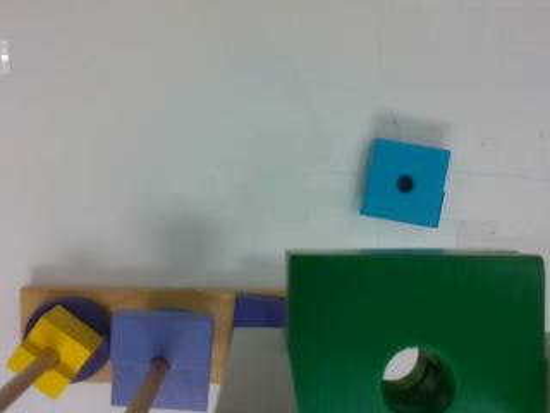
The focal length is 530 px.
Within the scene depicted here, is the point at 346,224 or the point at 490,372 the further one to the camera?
the point at 346,224

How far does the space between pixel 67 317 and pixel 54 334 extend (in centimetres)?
2.0

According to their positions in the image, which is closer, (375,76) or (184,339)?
(184,339)

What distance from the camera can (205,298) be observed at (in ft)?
1.577

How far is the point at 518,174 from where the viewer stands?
1.640 ft

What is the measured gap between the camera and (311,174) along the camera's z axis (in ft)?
1.623

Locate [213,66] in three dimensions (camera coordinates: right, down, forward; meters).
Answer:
(-0.057, -0.128, 0.486)

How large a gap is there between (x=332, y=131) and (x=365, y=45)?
3.28 inches

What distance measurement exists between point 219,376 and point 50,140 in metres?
0.265

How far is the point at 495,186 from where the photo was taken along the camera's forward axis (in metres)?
0.500

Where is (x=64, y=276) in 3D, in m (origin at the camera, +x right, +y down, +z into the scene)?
(-0.197, 0.065, 0.494)

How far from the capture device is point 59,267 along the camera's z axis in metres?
0.494

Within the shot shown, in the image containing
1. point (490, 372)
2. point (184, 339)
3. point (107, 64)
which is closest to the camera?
point (490, 372)

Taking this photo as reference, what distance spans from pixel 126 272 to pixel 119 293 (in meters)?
0.023

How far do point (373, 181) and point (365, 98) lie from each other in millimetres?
80

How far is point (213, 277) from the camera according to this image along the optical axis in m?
0.497

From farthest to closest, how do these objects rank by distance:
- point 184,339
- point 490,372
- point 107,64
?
point 107,64 > point 184,339 > point 490,372

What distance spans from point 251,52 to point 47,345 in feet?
1.000

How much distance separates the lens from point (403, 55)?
48.9 centimetres

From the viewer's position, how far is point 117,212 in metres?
0.492

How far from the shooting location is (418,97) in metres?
0.492

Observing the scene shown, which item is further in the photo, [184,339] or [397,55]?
[397,55]

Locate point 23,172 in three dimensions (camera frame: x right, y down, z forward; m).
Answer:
(-0.232, -0.030, 0.488)
